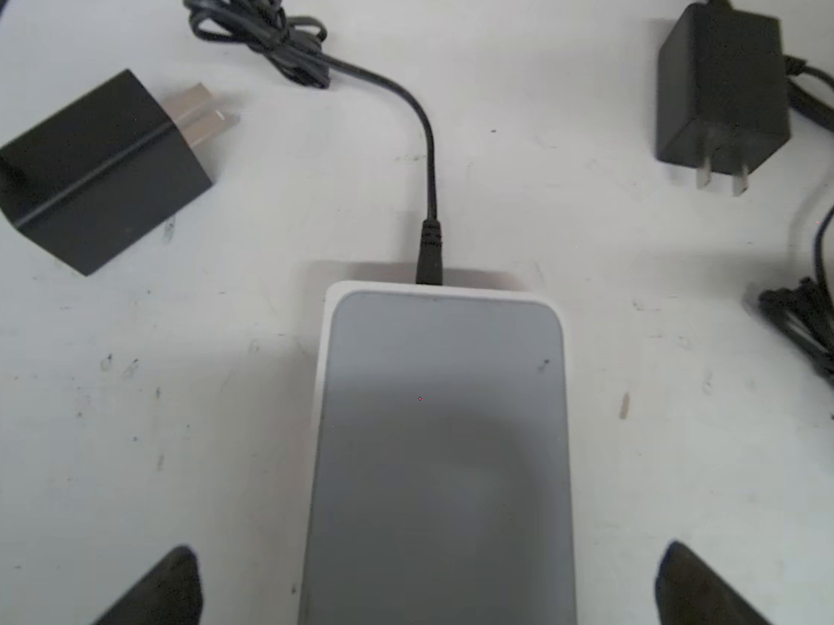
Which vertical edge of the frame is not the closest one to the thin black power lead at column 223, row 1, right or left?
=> Right
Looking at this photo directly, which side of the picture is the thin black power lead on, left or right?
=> Left
